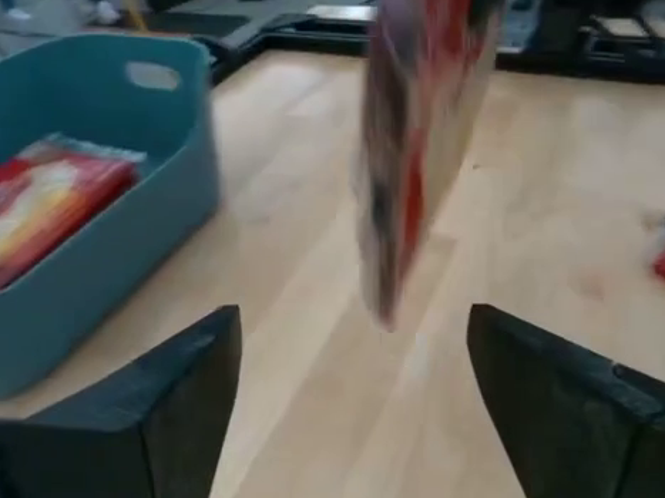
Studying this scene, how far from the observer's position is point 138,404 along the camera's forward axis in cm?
6.2

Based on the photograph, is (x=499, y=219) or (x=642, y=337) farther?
(x=499, y=219)

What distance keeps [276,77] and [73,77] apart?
0.249 metres

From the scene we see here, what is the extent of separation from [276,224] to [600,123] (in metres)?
0.310

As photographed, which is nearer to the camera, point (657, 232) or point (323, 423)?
point (323, 423)

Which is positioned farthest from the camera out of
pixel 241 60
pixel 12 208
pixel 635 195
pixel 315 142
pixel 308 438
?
pixel 241 60

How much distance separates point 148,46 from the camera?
36.5 cm

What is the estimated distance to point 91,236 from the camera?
0.869ft

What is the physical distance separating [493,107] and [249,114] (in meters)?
0.257

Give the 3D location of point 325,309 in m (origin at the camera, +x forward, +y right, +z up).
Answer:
(0.303, -0.005, -0.040)

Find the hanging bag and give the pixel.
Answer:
(417, 148)

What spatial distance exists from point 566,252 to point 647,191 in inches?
3.90

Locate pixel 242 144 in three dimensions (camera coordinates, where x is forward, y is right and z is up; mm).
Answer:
(466, -92, 106)

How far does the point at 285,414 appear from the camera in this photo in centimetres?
25.3

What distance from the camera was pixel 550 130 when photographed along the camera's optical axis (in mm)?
428

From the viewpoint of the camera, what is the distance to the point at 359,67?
0.570 metres

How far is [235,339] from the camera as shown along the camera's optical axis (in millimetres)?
98

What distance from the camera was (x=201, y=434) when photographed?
3.07 inches
